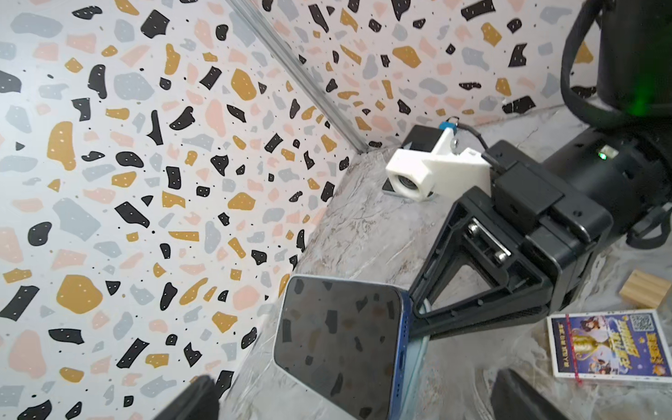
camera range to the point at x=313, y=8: 26.6 inches.
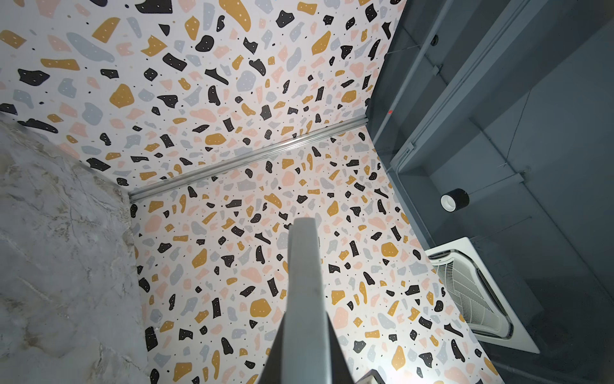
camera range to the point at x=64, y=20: 14.1 inches.
